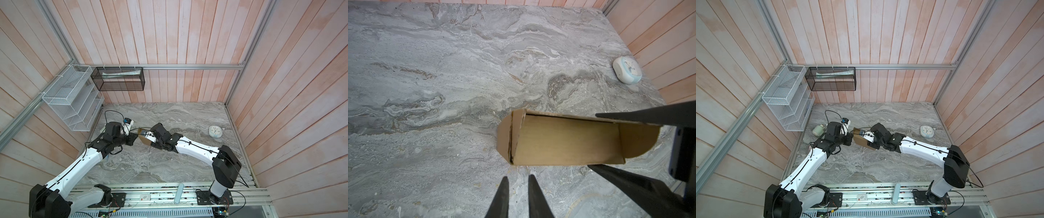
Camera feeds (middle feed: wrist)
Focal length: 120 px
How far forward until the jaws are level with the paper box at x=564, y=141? 48 millimeters
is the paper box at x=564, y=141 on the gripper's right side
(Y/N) Y
